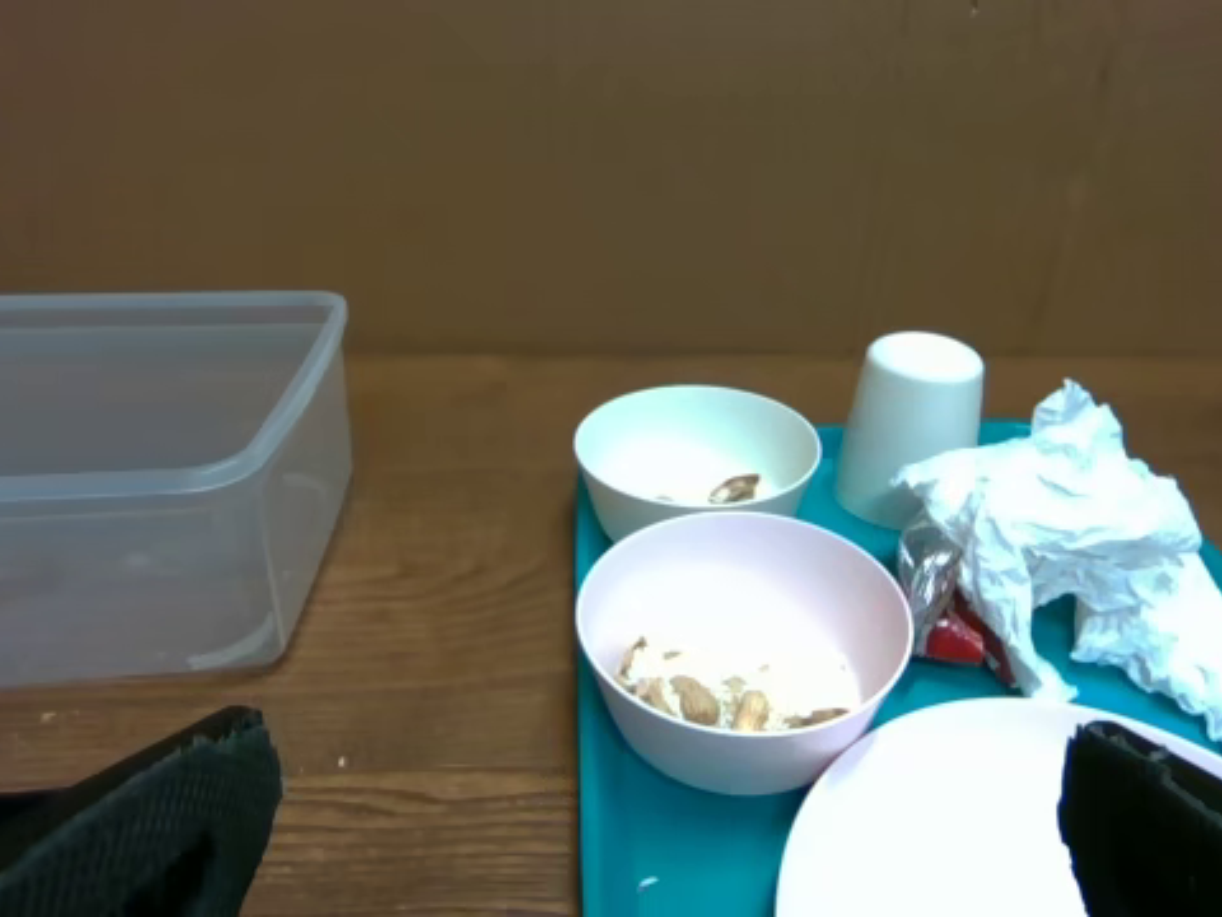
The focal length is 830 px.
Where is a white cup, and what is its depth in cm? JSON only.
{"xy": [915, 411], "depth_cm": 39.4}
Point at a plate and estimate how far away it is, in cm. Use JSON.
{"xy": [927, 829], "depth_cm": 26.4}
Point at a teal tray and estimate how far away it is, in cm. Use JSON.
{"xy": [678, 841], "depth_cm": 26.5}
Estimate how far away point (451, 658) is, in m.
0.339
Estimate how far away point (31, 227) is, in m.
0.549
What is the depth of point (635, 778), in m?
0.284
